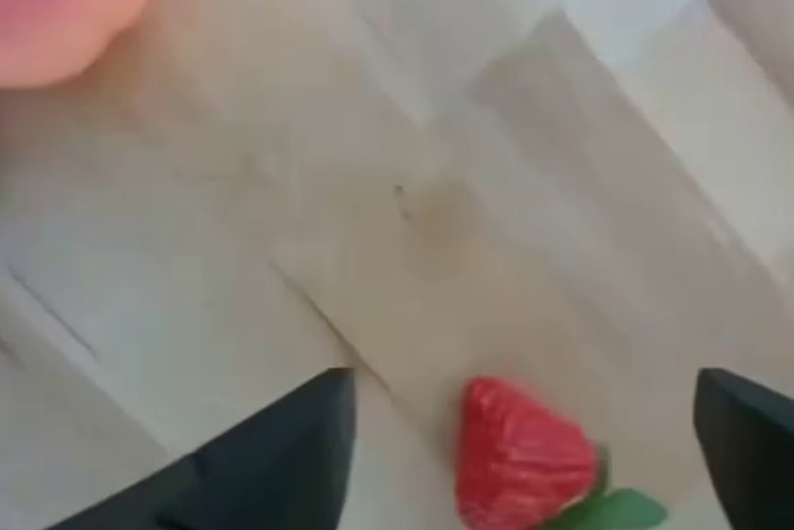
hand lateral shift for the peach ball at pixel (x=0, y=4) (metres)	0.09 left
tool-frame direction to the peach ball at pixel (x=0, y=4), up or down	up
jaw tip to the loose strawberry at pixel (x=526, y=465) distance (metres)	0.03
